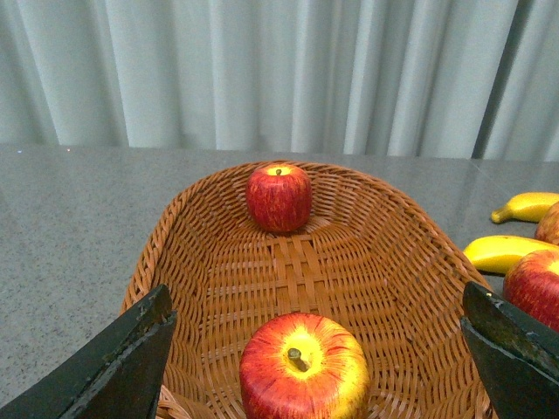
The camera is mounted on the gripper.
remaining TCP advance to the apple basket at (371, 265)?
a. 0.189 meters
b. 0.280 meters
a
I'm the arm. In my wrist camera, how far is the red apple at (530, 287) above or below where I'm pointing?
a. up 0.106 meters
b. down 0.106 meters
b
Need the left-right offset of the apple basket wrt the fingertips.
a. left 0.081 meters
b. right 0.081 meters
b
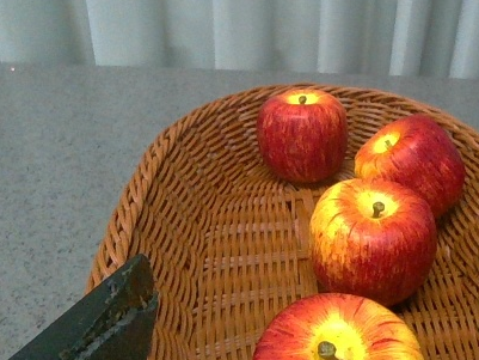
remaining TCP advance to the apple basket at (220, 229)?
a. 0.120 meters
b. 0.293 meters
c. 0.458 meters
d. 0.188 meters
d
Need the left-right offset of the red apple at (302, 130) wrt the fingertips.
left 0.007 meters
